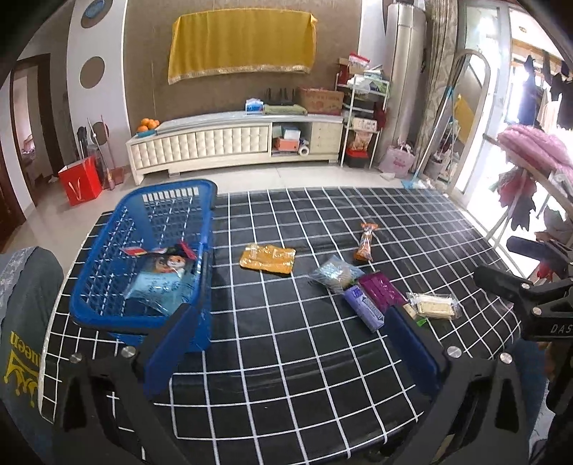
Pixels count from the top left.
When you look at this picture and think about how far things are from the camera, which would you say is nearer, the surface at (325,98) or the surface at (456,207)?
the surface at (456,207)

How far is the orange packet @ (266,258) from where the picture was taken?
around 379mm

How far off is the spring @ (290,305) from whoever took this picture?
I don't see the spring anywhere in the frame.

